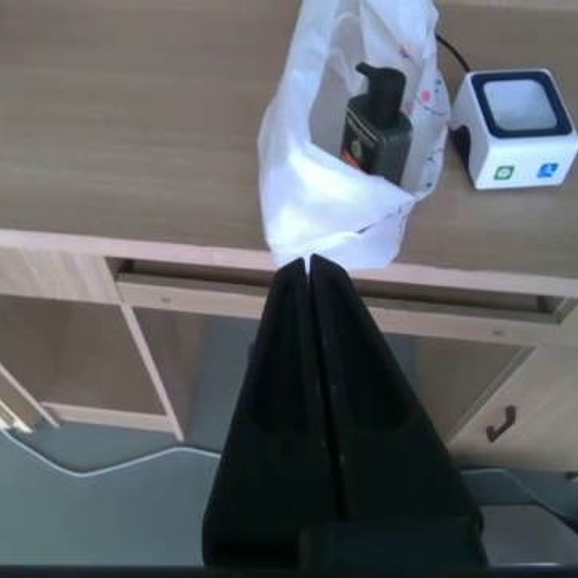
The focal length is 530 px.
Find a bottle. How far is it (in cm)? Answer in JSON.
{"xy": [378, 127], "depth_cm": 45.1}
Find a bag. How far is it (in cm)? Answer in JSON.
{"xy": [336, 209], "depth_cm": 42.3}
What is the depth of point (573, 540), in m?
1.021
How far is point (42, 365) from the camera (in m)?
1.027
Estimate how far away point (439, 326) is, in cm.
59.5
